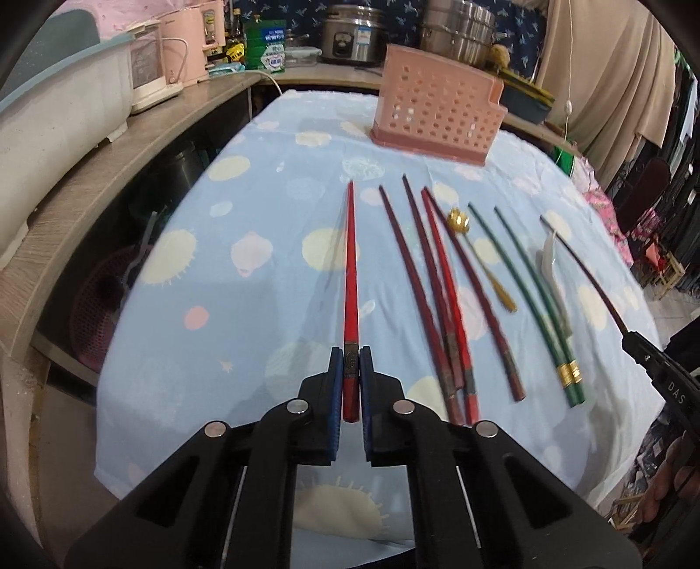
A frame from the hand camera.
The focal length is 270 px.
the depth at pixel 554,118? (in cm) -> about 83.6cm
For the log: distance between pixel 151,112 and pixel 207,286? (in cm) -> about 46.7cm
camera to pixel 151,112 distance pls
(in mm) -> about 335mm
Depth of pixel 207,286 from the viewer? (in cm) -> about 18.3cm
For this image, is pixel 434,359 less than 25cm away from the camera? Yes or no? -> yes
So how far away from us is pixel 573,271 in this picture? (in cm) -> about 24.7cm
